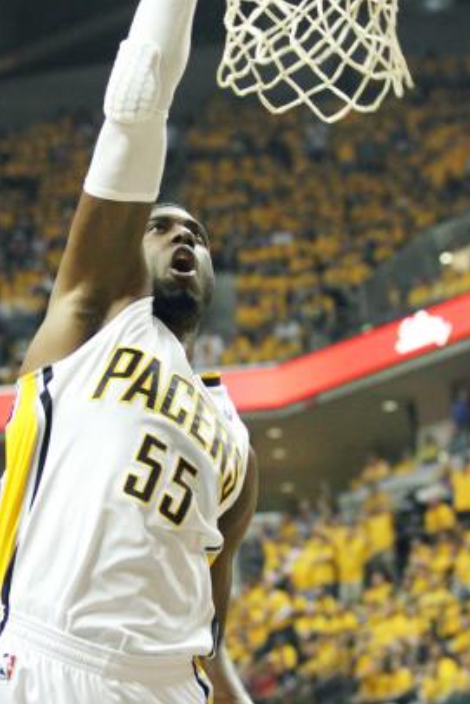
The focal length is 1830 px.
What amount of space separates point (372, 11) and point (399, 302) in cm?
1788

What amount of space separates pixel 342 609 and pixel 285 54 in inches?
584

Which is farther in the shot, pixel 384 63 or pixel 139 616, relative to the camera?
pixel 384 63

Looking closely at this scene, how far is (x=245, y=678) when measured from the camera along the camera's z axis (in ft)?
59.7

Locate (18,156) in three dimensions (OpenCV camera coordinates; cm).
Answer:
(-346, -311, 2923)

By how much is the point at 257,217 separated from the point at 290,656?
29.5 ft

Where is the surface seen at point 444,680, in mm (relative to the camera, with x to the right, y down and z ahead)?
(1879, 2941, 16341)

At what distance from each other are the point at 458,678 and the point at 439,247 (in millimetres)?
6759

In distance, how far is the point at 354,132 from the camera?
26806 millimetres

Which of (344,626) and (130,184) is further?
(344,626)

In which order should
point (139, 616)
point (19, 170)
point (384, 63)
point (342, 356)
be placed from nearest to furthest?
point (139, 616) < point (384, 63) < point (342, 356) < point (19, 170)

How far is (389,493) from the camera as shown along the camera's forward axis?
848 inches

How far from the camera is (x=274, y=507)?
26261 millimetres

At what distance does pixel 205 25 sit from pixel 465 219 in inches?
330

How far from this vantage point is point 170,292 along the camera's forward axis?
3740mm

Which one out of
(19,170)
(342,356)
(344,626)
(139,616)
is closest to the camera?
(139,616)

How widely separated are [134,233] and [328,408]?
20.3 m

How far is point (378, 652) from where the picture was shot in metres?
17.2

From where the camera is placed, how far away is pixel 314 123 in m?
27.0

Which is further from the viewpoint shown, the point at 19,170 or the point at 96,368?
the point at 19,170

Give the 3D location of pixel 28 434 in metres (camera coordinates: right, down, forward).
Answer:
(-0.40, 0.16, 3.50)

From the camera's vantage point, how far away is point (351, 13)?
443 cm

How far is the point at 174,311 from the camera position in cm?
374
